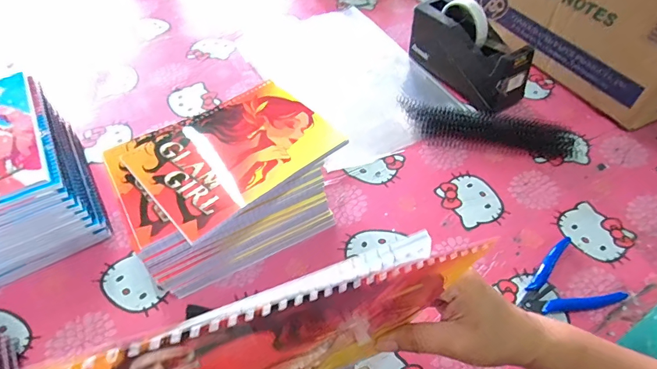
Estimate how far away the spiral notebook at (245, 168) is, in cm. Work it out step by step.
Opposite edges: (151, 198), (299, 101)
Actual size ≈ 19.4 cm
Size in pixels = √((299 - 151)² + (198 - 101)²) = 177 px
Focal length ≈ 400 px
Distance = focal length × actual size / size in pixels = 400 × 19.4 / 177 = 43.8 cm
